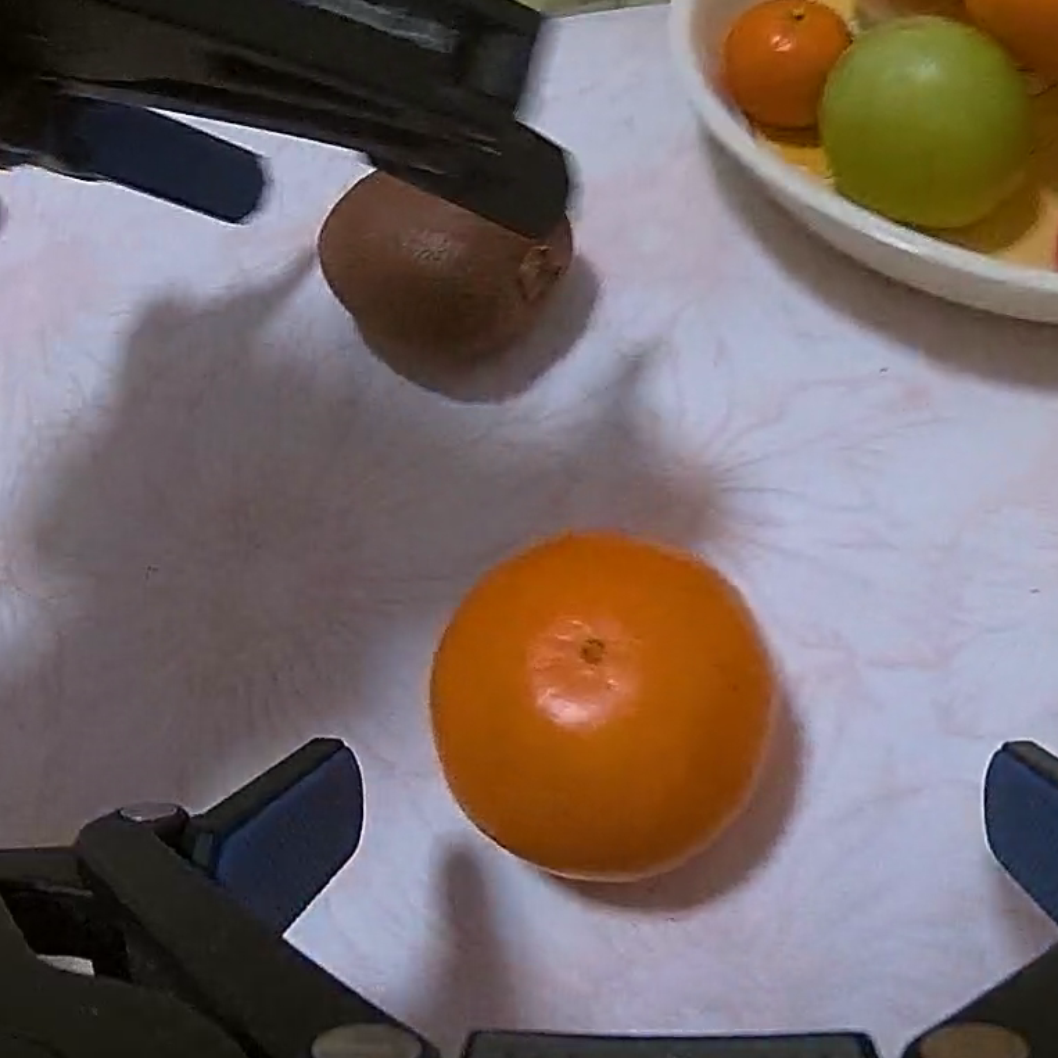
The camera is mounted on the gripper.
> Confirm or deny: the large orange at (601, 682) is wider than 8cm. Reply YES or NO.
NO
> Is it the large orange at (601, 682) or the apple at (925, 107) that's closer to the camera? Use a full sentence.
Looking at the large orange at (601, 682) and the apple at (925, 107), the camera sits closer to the large orange.
